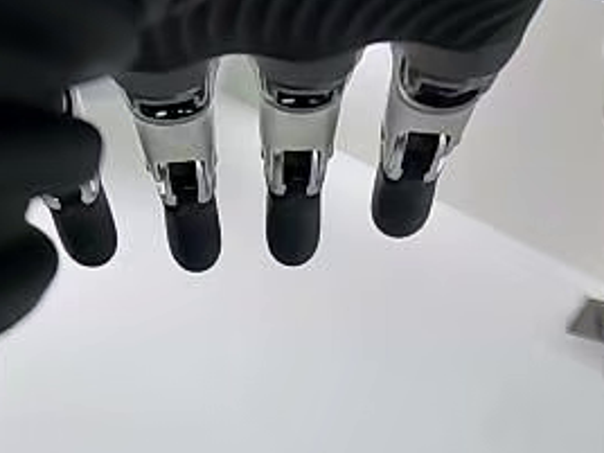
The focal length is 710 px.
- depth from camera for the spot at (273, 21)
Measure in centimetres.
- 8.3 centimeters
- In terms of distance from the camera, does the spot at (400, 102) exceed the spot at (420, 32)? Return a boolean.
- true
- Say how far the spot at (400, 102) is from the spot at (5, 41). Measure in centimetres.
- 9.3 centimeters
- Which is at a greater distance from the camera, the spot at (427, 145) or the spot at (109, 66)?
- the spot at (427, 145)
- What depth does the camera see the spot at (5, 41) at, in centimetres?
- 5.4 centimeters
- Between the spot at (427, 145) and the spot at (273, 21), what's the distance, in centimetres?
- 7.3 centimeters
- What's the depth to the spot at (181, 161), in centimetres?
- 15.4 centimeters
